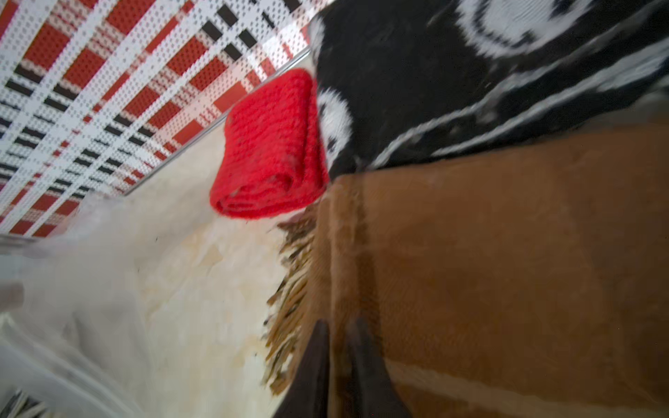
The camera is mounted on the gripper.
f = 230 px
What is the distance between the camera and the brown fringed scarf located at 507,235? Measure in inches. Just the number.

4.0

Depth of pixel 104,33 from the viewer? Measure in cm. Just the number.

29.9

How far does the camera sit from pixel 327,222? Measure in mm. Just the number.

140

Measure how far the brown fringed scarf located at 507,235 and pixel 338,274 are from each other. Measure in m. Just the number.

0.077

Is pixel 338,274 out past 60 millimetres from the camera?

yes

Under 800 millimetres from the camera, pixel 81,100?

yes

